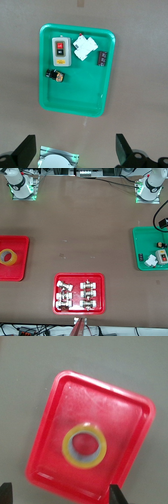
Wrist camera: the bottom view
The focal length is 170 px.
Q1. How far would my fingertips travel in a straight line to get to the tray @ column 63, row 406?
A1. approx. 31.3 centimeters

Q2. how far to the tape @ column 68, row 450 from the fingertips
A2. approx. 29.2 centimeters

